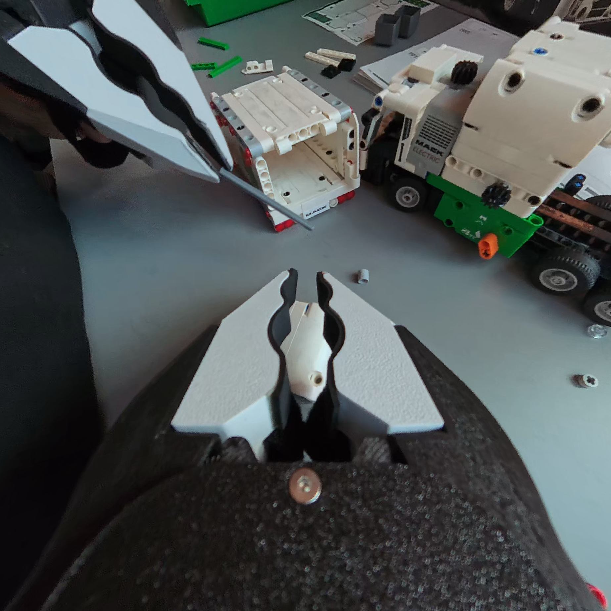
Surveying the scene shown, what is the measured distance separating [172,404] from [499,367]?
17.5 cm

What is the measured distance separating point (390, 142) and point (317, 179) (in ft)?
0.198

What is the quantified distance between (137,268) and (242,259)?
83 millimetres

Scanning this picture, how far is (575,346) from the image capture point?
6.27 inches

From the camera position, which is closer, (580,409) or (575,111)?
(575,111)

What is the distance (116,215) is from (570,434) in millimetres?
355

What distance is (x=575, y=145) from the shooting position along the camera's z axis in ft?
0.373

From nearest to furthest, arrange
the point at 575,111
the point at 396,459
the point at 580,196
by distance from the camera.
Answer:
the point at 396,459 → the point at 575,111 → the point at 580,196

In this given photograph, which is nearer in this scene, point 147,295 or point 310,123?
point 310,123

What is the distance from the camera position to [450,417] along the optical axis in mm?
65

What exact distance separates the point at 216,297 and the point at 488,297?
0.617 feet

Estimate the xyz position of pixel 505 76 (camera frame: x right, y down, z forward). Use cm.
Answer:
(9.1, -10.5, 11.9)

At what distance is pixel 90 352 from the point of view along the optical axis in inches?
7.27

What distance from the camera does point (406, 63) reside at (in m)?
0.286

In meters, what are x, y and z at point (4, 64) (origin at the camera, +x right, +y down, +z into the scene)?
(-0.137, -0.109, 0.121)

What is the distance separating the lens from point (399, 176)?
0.198 metres

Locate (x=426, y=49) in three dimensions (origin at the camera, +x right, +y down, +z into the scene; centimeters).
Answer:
(13.7, -29.1, 29.7)

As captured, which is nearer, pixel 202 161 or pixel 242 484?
pixel 242 484

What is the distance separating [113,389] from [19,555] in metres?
0.077

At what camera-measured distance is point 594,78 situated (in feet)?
0.356

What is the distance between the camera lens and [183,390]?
73 millimetres

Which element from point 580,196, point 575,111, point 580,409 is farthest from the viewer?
point 580,196

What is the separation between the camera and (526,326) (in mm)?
167
